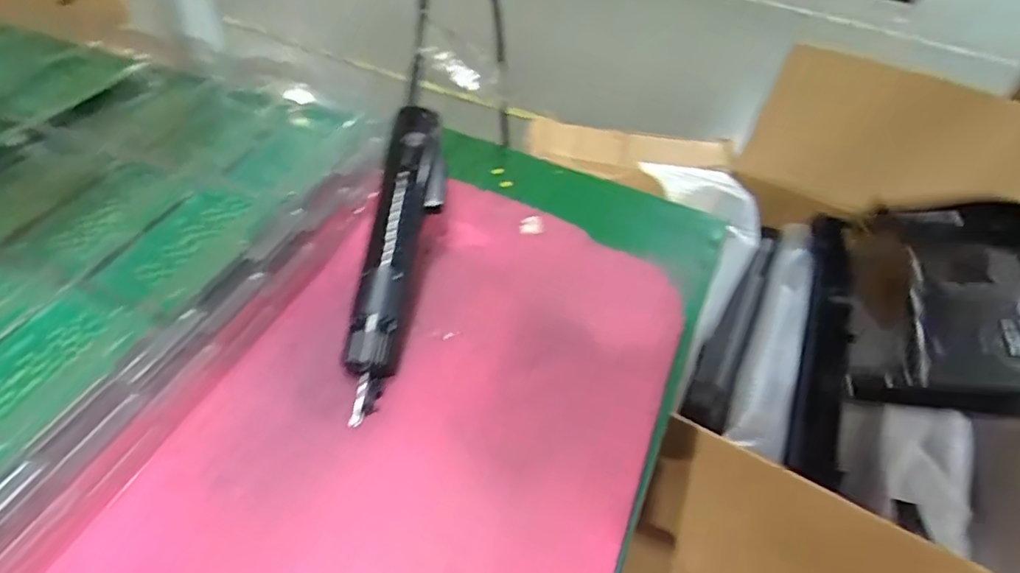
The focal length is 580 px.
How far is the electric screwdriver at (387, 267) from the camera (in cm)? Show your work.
Opposite edges: (427, 108), (356, 428)
Physical size parallel to the image plane ≈ 21.5 cm
Apparent size = √((427 − 356)² + (428 − 108)²) = 328 px
Depth = focal length × physical size / apparent size = 580 × 21.5 / 328 = 38.0 cm
